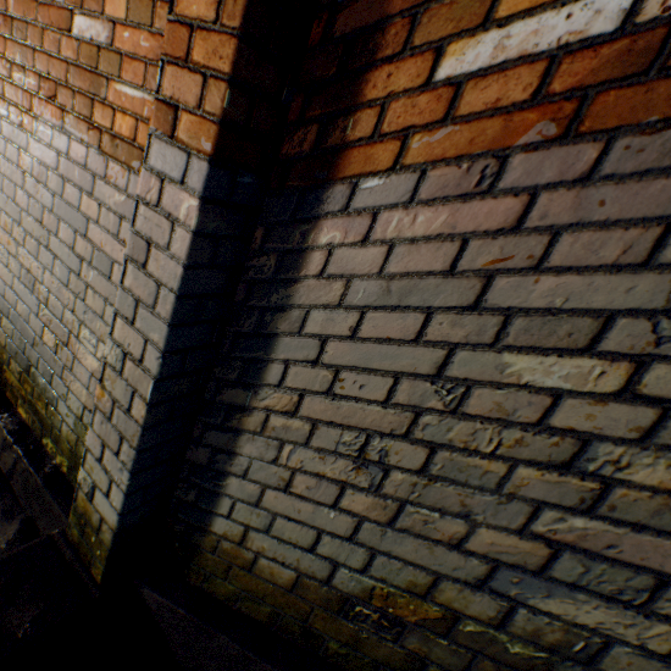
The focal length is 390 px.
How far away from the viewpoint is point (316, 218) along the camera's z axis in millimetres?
1046

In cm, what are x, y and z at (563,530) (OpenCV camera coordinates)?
(48, 41, 85)

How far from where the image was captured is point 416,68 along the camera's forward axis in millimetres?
846

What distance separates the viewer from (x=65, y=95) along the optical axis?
160cm

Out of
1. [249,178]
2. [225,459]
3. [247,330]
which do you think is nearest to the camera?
[249,178]

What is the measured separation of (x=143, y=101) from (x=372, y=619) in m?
1.81

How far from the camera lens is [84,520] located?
1.49m

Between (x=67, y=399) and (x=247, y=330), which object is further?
(x=67, y=399)

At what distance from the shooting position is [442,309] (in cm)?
91

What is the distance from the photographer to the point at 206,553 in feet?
4.87

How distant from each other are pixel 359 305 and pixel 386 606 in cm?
82

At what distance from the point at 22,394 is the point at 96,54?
1.80 meters

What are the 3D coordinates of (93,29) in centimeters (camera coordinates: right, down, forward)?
(-92, -117, 142)

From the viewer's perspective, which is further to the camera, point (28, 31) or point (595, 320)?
point (28, 31)

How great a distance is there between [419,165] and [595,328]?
0.51m

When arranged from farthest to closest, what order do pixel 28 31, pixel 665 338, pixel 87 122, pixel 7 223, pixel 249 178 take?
pixel 7 223 → pixel 28 31 → pixel 87 122 → pixel 249 178 → pixel 665 338

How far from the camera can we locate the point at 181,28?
35.6 inches

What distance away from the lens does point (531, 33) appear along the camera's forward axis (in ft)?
2.39

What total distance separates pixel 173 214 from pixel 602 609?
1.33m

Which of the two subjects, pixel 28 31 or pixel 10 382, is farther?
pixel 10 382

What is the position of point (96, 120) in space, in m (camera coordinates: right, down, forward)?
(-0.95, -0.86, 1.50)

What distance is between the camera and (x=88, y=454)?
1.42 meters

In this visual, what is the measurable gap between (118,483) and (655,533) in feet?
4.77
